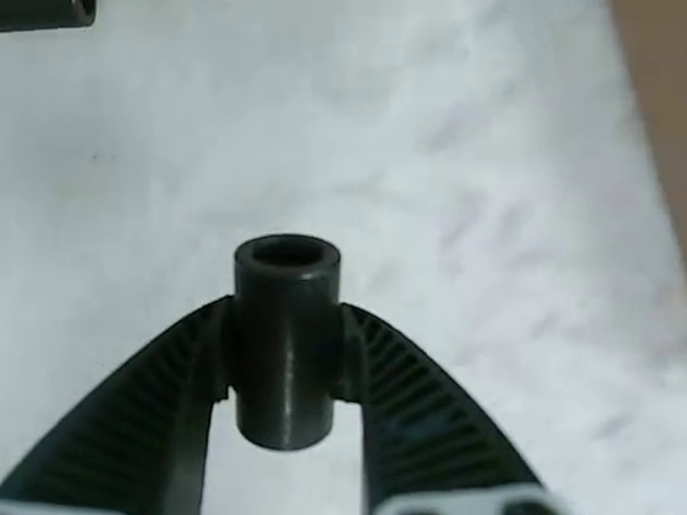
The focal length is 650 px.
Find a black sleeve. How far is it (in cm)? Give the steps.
Pixel: (285, 342)
Edges: (288, 450), (290, 234)
Span in the image = √((290 − 288)² + (450 − 234)²) = 216 px
Actual span ≈ 4.2 cm
Depth = focal length × actual span / span in the image = 650 × 4.2 / 216 = 12.6 cm
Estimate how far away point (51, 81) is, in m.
0.172
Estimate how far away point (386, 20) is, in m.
0.169
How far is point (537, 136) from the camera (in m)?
0.179
